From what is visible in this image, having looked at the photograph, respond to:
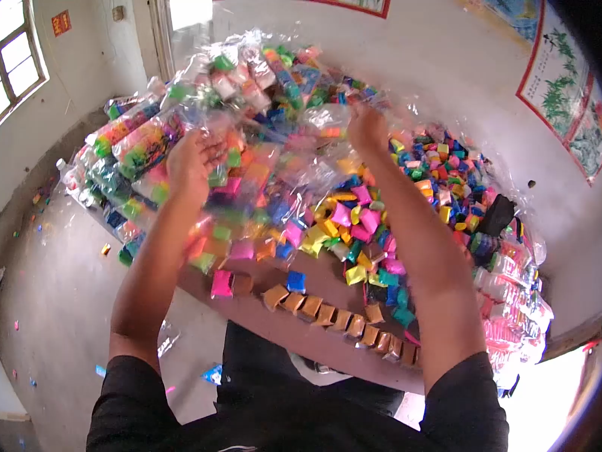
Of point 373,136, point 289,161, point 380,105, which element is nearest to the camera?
point 373,136

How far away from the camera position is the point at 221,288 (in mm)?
534

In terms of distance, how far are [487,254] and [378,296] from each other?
0.419 meters

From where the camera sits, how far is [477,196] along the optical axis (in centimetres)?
78.0

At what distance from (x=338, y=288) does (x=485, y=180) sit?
836 mm

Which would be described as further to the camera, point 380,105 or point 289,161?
point 380,105

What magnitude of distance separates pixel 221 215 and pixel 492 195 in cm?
106.0

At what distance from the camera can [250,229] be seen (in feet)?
1.889

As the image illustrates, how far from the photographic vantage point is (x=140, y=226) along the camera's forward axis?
48.0 centimetres

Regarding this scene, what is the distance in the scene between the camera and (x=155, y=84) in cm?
50.8

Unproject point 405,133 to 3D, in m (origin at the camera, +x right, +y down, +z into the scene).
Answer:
(0.453, -0.386, 0.854)

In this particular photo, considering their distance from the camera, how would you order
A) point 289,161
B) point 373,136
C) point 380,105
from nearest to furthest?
point 373,136, point 289,161, point 380,105

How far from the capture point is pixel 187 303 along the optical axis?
1062mm

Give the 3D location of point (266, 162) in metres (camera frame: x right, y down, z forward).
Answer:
(-0.096, -0.177, 0.628)

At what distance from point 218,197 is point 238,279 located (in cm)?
21.4

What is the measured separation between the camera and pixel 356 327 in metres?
0.529

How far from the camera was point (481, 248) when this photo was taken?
59.4 cm

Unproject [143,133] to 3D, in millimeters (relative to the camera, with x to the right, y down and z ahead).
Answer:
(-382, -231, 440)

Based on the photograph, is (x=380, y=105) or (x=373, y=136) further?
(x=380, y=105)

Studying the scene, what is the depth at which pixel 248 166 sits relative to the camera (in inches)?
24.14

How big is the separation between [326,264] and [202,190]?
39.5cm

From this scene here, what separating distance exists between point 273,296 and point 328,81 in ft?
3.095
